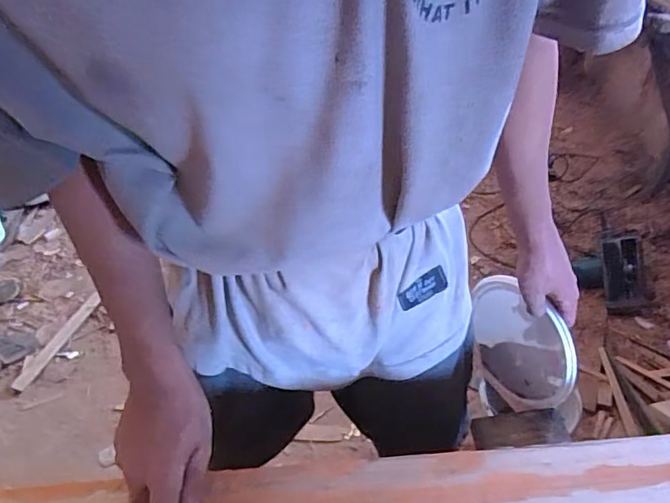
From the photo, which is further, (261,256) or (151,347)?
(151,347)

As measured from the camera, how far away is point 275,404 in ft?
2.203

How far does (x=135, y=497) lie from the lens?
42.1 cm

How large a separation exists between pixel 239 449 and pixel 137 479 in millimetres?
254

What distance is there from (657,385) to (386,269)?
140.9 centimetres

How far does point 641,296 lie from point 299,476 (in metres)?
1.666

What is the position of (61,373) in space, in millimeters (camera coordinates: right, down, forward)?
(-856, 382, 1633)

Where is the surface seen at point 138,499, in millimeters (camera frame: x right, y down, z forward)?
(-160, 202, 421)

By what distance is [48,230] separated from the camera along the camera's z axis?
2.246 m

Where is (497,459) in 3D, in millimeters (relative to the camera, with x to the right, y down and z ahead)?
(162, 205, 485)

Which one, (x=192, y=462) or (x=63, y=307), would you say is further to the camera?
(x=63, y=307)

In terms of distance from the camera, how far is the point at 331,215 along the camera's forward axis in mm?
357

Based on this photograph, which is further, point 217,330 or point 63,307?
point 63,307

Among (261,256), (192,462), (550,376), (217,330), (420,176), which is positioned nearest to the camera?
(420,176)

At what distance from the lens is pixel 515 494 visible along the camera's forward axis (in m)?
0.465

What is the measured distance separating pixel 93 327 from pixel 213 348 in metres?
1.416

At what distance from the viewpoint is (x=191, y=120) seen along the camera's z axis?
304 mm

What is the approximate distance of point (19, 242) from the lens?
2.169m

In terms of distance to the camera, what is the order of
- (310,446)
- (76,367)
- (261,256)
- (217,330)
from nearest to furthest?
1. (261,256)
2. (217,330)
3. (310,446)
4. (76,367)

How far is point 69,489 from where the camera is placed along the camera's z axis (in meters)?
0.469

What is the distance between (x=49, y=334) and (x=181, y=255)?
1.608 meters

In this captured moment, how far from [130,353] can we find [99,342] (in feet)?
4.678

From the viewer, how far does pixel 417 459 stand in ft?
1.605
